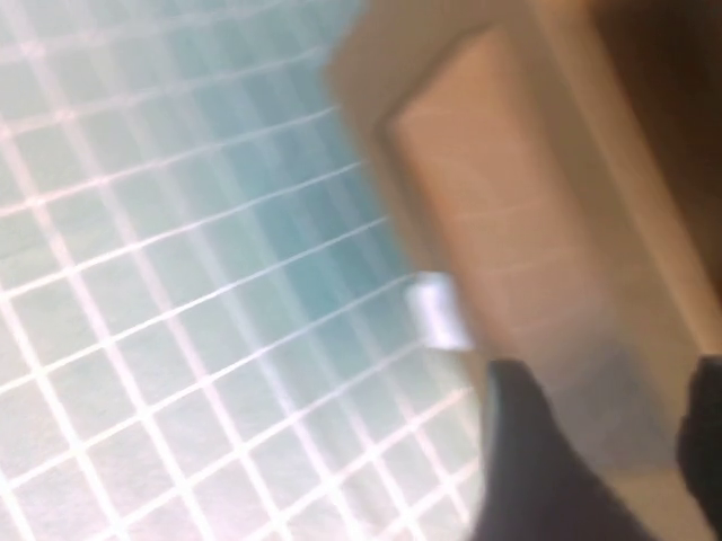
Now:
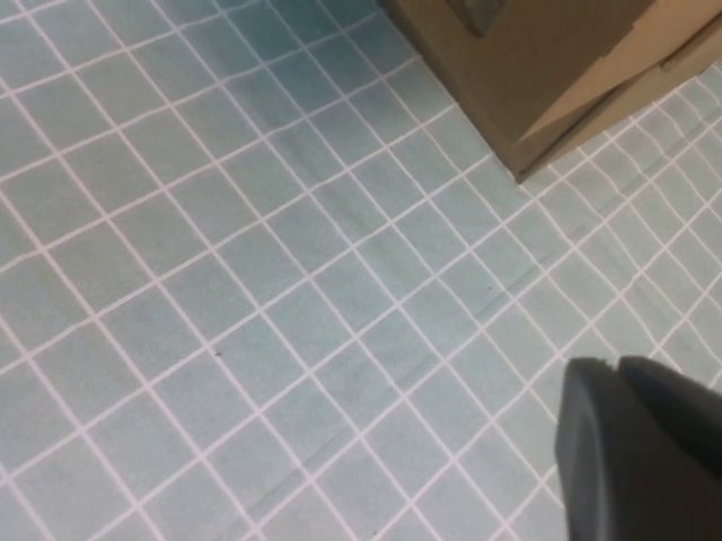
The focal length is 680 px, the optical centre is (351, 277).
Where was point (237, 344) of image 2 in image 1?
out of view
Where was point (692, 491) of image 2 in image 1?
on the gripper
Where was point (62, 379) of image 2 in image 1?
out of view
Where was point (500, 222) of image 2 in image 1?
hidden
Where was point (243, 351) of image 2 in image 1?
out of view
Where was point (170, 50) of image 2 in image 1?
[210, 313]
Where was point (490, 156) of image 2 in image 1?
hidden
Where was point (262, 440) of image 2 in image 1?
out of view
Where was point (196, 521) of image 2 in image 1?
out of view
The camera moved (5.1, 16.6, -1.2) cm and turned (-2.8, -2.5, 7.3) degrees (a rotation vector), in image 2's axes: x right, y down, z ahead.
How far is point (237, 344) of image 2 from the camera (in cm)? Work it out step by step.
Match in image 1: out of view, so can't triangulate
Estimated depth ≈ 39.7 cm
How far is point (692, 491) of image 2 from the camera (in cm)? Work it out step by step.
Match in image 1: it moves with the camera, so can't triangulate
Estimated depth ≈ 7.3 cm
